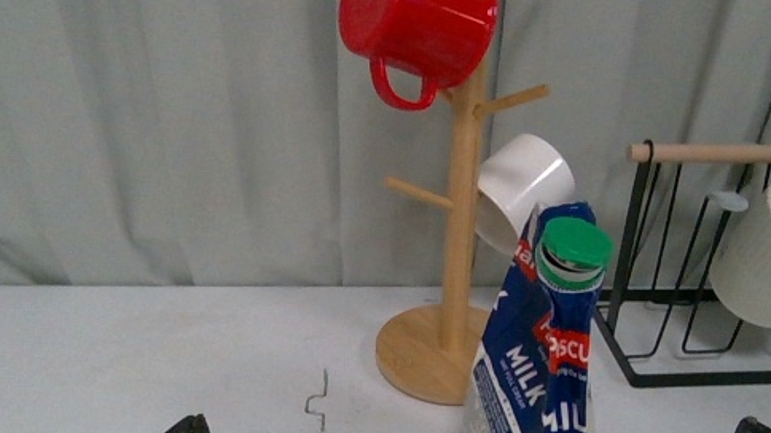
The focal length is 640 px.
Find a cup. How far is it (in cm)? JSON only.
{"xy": [418, 11], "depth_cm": 34.3}
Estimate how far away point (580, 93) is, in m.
0.501
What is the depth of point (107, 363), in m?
0.520
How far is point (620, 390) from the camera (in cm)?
50.3
